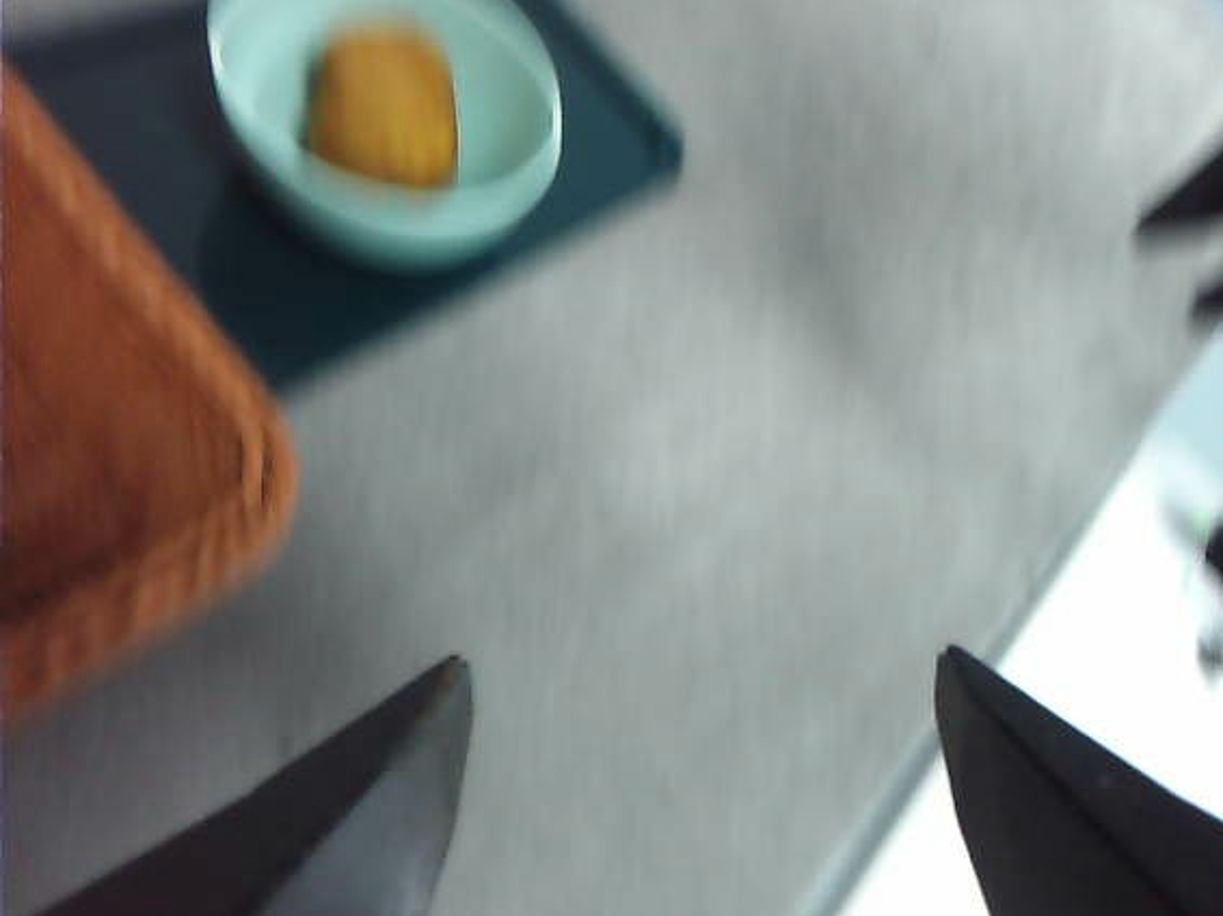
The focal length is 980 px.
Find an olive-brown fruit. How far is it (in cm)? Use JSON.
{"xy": [385, 109], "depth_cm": 35.6}
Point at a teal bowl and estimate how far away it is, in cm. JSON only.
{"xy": [513, 156], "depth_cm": 39.4}
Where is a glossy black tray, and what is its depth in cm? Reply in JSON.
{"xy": [616, 139], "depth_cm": 46.4}
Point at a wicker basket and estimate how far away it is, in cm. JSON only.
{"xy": [111, 400], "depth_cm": 29.2}
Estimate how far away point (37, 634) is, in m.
0.226
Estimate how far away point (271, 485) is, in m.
0.263
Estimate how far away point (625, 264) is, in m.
0.437
